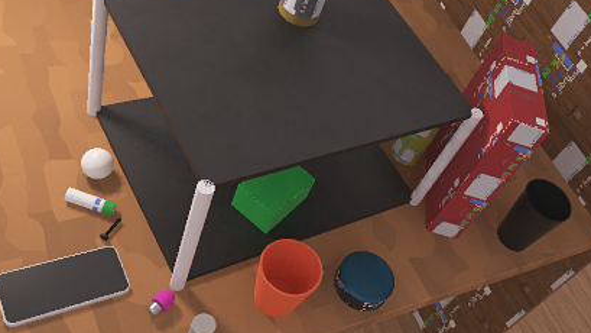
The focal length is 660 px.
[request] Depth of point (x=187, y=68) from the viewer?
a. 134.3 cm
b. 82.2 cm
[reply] b. 82.2 cm
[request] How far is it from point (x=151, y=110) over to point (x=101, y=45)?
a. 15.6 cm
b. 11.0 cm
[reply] a. 15.6 cm
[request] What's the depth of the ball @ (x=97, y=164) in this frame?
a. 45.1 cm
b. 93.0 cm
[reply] b. 93.0 cm
